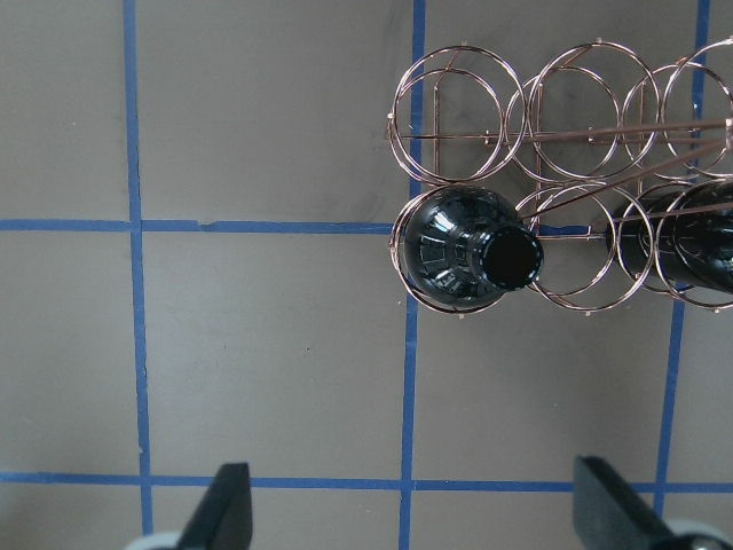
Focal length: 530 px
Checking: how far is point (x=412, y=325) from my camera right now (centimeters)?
roughly 47.8 cm
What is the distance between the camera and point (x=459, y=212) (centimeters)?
roughly 29.4 cm
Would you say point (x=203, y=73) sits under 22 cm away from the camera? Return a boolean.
false
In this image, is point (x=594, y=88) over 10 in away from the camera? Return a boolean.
true
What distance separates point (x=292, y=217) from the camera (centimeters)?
roughly 46.6 cm
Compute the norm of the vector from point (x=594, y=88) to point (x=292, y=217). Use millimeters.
roughly 282 mm
